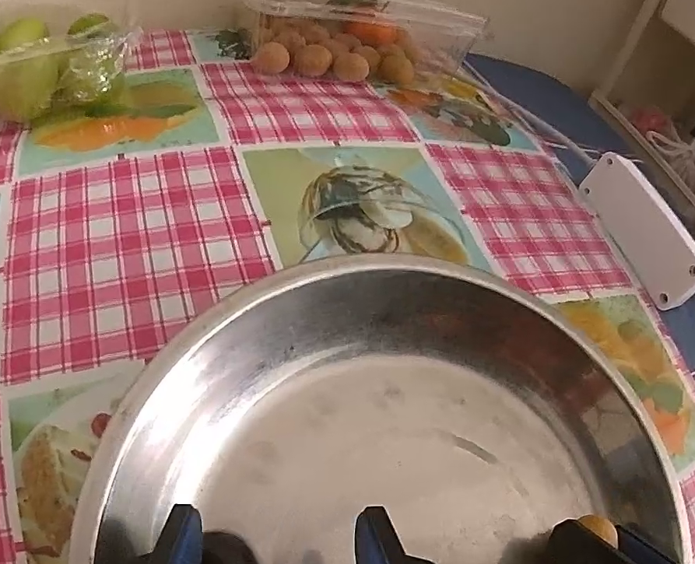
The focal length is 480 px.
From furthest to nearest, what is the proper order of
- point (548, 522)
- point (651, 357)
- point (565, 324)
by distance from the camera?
point (651, 357)
point (565, 324)
point (548, 522)

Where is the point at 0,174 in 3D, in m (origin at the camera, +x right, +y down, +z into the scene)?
(-0.183, -0.071, 0.208)

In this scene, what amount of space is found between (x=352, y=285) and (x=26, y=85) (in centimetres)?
22.4

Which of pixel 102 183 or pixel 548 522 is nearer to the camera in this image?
pixel 548 522

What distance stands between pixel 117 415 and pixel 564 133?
0.447 metres

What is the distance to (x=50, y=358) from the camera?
0.512ft

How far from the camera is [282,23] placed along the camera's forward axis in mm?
290

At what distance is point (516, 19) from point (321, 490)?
0.538 meters

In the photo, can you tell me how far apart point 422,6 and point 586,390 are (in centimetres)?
26.4

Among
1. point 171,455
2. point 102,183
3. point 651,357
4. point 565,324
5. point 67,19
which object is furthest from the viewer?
point 67,19

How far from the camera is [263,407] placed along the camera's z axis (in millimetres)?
163

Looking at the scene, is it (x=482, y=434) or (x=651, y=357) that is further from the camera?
(x=651, y=357)

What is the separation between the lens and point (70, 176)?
0.714ft

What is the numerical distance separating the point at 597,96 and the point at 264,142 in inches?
20.29

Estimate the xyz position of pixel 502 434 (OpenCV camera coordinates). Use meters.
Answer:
(0.067, 0.061, 0.188)

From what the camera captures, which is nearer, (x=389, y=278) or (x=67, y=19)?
(x=389, y=278)

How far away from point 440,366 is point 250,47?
0.903 feet

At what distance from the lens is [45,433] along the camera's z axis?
138 millimetres

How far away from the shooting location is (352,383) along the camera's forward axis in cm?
18.2

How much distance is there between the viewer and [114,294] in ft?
0.599

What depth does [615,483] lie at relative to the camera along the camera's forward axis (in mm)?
177

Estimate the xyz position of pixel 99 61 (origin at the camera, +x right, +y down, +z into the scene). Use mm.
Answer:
(-134, -138, 232)

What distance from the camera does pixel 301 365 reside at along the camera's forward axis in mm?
175
